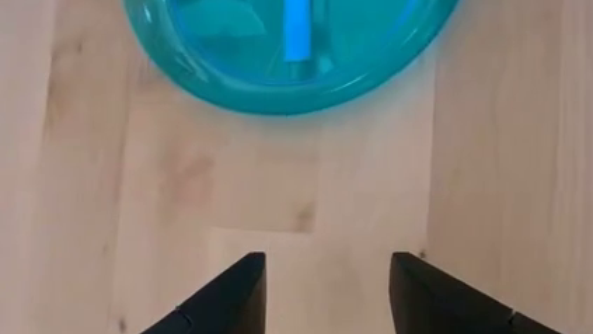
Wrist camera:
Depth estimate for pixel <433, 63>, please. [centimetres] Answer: 19.4 centimetres
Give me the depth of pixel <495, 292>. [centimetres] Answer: 17.6 centimetres
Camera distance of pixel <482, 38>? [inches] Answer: 7.5 inches
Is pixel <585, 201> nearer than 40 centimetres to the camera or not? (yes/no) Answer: Yes
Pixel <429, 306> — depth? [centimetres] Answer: 8.4 centimetres
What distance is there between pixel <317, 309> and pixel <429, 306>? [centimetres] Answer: 11.0 centimetres
